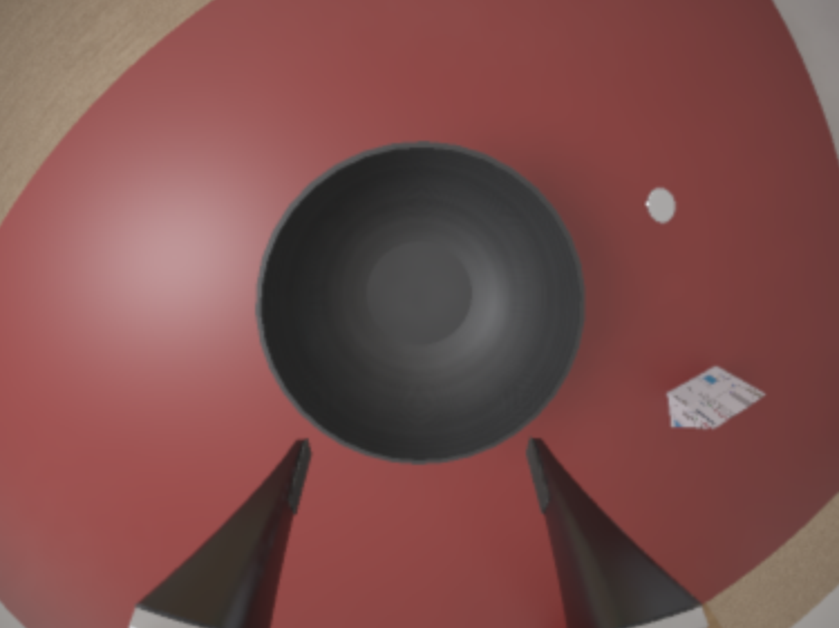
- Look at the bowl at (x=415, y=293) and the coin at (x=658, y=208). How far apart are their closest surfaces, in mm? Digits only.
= 103
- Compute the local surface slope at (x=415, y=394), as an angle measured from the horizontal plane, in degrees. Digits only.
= 49
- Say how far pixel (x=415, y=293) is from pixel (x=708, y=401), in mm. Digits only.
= 231
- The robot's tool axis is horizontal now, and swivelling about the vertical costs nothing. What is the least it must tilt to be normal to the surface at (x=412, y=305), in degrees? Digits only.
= 90
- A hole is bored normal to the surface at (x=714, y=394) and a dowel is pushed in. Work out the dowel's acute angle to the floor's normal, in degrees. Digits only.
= 90
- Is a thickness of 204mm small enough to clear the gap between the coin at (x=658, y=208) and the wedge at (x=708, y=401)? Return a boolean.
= False
